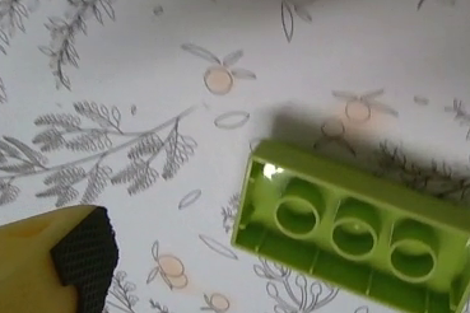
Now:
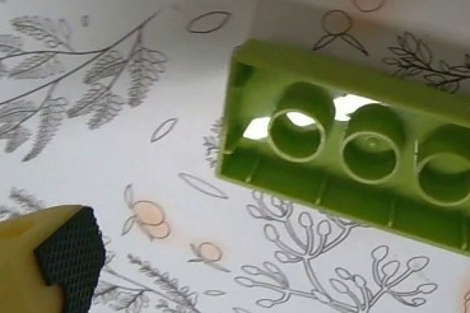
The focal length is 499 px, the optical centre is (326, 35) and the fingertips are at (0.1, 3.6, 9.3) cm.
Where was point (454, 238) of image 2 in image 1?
[418, 307]
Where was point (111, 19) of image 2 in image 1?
[154, 110]
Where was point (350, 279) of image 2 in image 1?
out of view
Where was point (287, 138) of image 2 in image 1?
[289, 216]
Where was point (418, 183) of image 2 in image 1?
[390, 261]
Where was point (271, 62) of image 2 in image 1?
[280, 162]
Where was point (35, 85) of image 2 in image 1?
[86, 155]
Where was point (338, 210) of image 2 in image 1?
[326, 278]
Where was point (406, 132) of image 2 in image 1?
[382, 221]
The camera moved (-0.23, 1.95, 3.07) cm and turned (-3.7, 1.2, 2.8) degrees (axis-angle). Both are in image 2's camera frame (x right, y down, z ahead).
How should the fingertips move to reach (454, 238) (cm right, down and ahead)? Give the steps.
Match in image 1: (418, 307)
Lens distortion: small
Without the rotation = (418, 307) rotated by (3.7, -1.2, -2.8) degrees = (416, 261)
Parallax in x = 416 - 454 = -38 px
Pixels from centre = 416 - 326 = 90 px
Depth = (focal length * move right - pixels from centre * move ahead) / parallax = (499 * (-0.23) - 90 * 3.07) / (-38) = (-114.77 - 276.3) / (-38) = -391.07 / (-38) = 10.3 cm
Right of the camera = (x - centre x) * depth / focal length = (454 - 326) * 10.3 / 499 = 2.6 cm
Down from the camera = (y - centre y) * depth / focal length = (238 - 35) * 10.3 / 499 = 4.2 cm
Offset = (right, down, depth) - fingertips = (2.6, 4.2, 10.3) - (0.1, 3.6, 9.3) = (2.5, 0.6, 1.0) cm
Would the fingertips close on that exact spot? maybe
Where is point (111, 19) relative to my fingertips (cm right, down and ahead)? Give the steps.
Match in image 1: (154, 110)
Lens distortion: small
Without the rotation = (154, 110) rotated by (3.7, -1.2, -2.8) degrees = (147, 86)
Parallax in y = 86 - 19 = 67 px
Pixels from centre = 86 - 35 = 51 px
Depth = (focal length * move down - pixels from centre * move ahead) / parallax = (499 * 1.95 - 51 * 3.07) / 67 = (973.05 - 156.57) / 67 = 816.48 / 67 = 12.2 cm
Right of the camera = (x - centre x) * depth / focal length = (111 - 326) * 12.2 / 499 = -5.3 cm
Down from the camera = (y - centre y) * depth / focal length = (19 - 35) * 12.2 / 499 = -0.4 cm
Offset = (right, down, depth) - fingertips = (-5.3, -0.4, 12.2) - (0.1, 3.6, 9.3) = (-5.4, -4.0, 2.9) cm
Would the fingertips close on that exact spot? no
